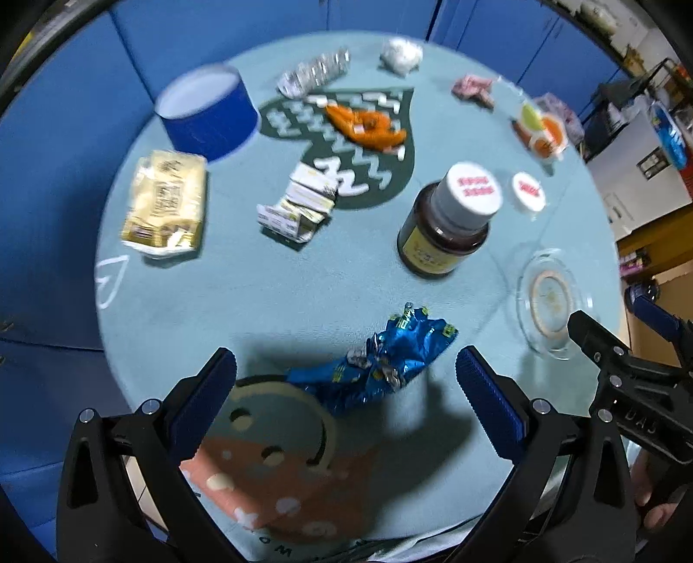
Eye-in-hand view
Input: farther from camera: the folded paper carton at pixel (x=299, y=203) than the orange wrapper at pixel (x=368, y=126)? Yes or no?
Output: no
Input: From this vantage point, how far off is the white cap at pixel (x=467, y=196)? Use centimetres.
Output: About 10.1 cm.
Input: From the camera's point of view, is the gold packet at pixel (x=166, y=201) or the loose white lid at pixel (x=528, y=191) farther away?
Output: The loose white lid is the farther one.
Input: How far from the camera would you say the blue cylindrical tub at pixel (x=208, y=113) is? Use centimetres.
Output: I'd say 14.3 cm.
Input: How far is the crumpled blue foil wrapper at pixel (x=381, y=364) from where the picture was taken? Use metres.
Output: Approximately 0.133 m.
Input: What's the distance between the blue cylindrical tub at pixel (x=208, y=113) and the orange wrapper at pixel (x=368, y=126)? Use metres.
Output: Roughly 0.123 m in a straight line.
